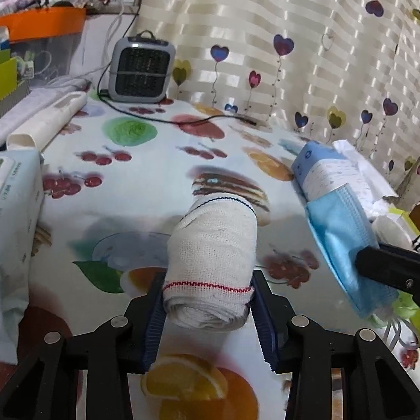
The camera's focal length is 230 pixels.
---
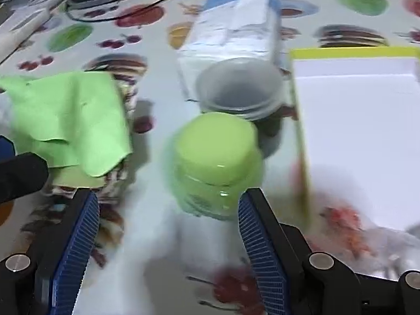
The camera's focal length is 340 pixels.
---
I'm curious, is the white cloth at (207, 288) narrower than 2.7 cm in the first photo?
no
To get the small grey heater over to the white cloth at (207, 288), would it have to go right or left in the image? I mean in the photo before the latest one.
right
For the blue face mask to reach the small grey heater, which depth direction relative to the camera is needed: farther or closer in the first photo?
farther
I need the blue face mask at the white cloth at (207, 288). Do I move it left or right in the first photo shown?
left
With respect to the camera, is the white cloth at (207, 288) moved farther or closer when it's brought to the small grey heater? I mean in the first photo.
farther
